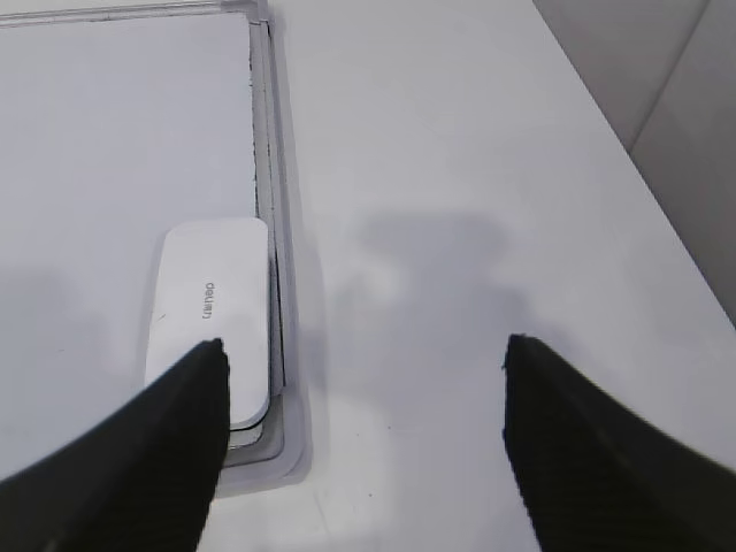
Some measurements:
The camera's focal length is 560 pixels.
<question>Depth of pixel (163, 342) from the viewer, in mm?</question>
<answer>292 mm</answer>
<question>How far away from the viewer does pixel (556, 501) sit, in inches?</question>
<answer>3.7 in</answer>
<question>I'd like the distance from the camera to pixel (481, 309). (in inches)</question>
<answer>14.1 in</answer>
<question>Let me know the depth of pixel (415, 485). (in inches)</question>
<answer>11.6 in</answer>
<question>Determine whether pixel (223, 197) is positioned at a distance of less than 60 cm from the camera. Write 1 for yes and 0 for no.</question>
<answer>1</answer>
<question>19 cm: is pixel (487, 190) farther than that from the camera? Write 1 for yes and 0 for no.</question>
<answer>1</answer>
